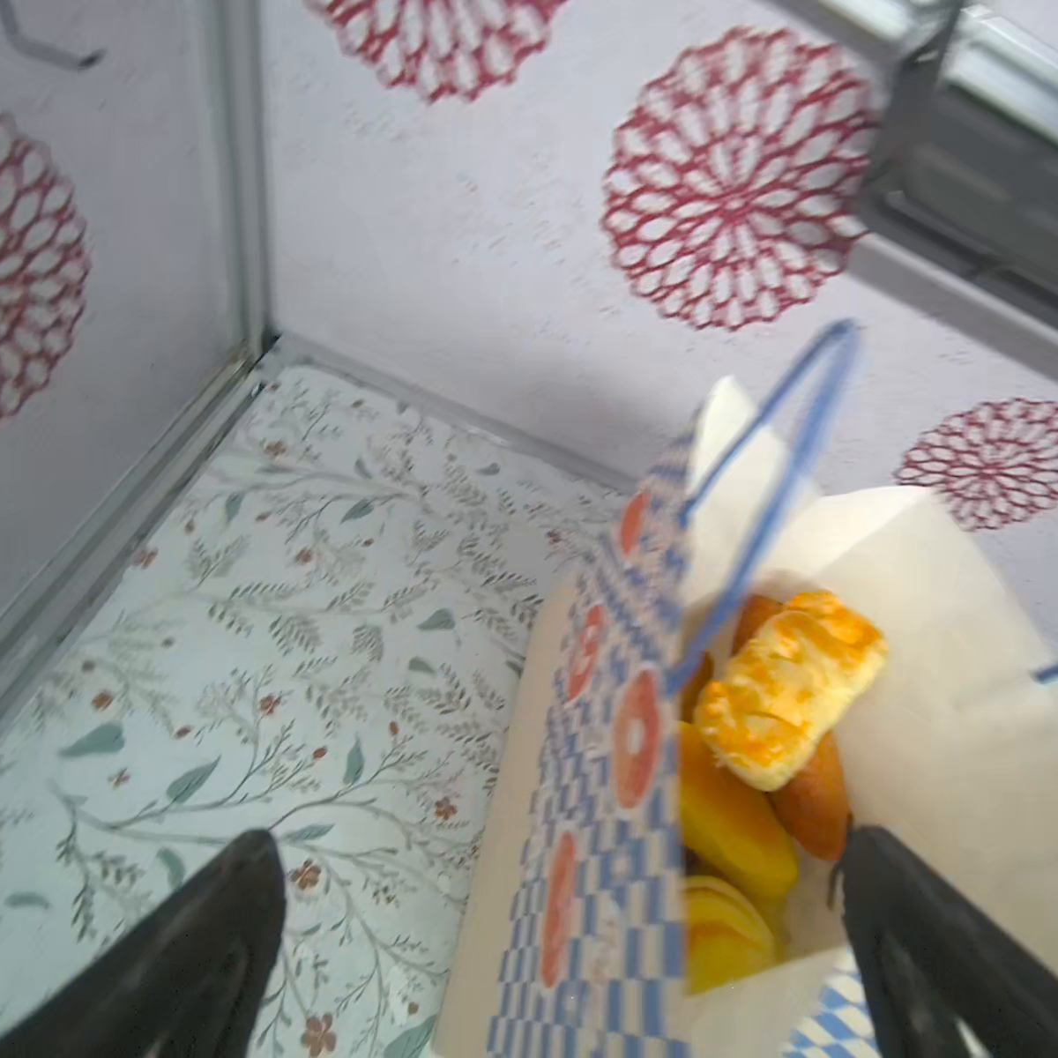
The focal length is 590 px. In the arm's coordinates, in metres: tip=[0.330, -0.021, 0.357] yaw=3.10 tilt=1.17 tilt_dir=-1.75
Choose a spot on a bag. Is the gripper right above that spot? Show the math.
Bag: pixel (964, 747)
Where the gripper would land: (391, 999)
Offset right in the picture ≈ 0.251 m
Offset up in the picture ≈ 0.085 m
Picture right, in the arm's axes = (cos(yaw), sin(yaw)) = (cos(3.10), sin(3.10)) = (-0.999, 0.042)
Picture up, in the arm's axes = (-sin(yaw), cos(yaw)) = (-0.042, -0.999)
Move = offset right × picture right + offset up × picture up = 0.251 × (-0.999, 0.042) + 0.085 × (-0.042, -0.999) = (-0.254, -0.074) m
Target = tip + move = (0.330, -0.021) + (-0.254, -0.074) = (0.076, -0.095) m
Length of the move = √((-0.254)² + (-0.074)²) = 0.265 m
Lined up (within 0.02 m)? 0.265 ≥ 0.02, so no
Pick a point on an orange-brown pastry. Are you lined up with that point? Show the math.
Orange-brown pastry: pixel (811, 659)
Where the gripper would land: (391, 999)
Offset right in the picture ≈ 0.174 m
Offset up in the picture ≈ 0.122 m
Picture right, in the arm's axes = (cos(yaw), sin(yaw)) = (cos(3.10), sin(3.10)) = (-0.999, 0.042)
Picture up, in the arm's axes = (-sin(yaw), cos(yaw)) = (-0.042, -0.999)
Move = offset right × picture right + offset up × picture up = 0.174 × (-0.999, 0.042) + 0.122 × (-0.042, -0.999) = (-0.179, -0.115) m
Target = tip + move = (0.330, -0.021) + (-0.179, -0.115) = (0.151, -0.136) m
Length of the move = √((-0.179)² + (-0.115)²) = 0.213 m
Lined up (within 0.02 m)? 0.213 ≥ 0.02, so no
